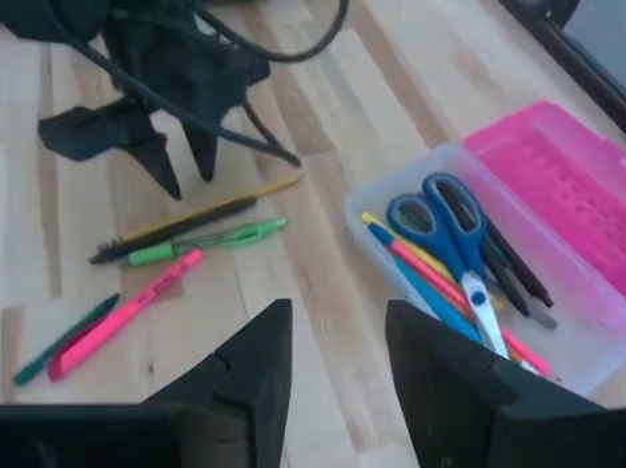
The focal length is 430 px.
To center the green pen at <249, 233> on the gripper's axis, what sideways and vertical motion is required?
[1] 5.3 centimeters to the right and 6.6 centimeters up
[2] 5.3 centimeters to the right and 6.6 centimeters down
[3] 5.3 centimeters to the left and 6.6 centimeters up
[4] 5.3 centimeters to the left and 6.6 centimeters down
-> 4
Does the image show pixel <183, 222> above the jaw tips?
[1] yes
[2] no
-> 1
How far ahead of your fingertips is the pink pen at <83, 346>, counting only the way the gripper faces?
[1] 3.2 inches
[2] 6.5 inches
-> 2
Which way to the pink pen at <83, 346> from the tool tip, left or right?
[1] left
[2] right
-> 1
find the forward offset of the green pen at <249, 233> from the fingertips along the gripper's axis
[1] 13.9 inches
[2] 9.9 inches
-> 2
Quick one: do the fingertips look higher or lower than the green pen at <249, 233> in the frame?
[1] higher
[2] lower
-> 2
